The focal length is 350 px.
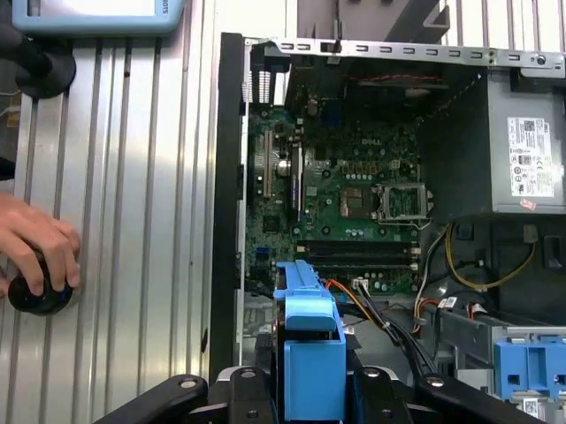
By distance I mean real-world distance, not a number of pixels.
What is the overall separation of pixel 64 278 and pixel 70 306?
0.185ft

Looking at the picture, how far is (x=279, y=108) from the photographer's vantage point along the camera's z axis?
46.7 centimetres

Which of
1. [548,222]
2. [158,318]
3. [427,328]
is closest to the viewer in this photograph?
[548,222]

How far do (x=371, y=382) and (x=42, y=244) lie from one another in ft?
1.332

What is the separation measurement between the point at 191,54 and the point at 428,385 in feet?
1.656

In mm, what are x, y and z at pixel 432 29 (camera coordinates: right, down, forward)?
(205, -252, 469)

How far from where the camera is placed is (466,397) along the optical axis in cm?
10.1

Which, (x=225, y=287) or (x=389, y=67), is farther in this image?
(x=389, y=67)

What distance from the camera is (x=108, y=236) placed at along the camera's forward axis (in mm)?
461

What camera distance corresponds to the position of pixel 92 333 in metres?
0.448

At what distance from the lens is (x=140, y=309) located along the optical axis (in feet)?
1.489

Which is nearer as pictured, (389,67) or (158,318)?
(389,67)

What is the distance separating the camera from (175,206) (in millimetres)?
469

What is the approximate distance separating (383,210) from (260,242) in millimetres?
165

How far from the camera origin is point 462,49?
1.062ft

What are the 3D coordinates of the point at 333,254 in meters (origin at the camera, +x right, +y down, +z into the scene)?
(0.067, 0.049, 0.447)

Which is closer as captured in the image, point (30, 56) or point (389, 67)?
point (389, 67)

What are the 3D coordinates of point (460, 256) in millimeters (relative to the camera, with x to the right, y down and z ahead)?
(243, 55, 473)

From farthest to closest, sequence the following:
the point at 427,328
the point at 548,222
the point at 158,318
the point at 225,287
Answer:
the point at 158,318 → the point at 427,328 → the point at 548,222 → the point at 225,287

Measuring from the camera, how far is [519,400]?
1.013 ft

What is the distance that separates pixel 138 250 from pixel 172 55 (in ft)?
0.902

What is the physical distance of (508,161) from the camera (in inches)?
13.07

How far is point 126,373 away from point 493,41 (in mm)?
696
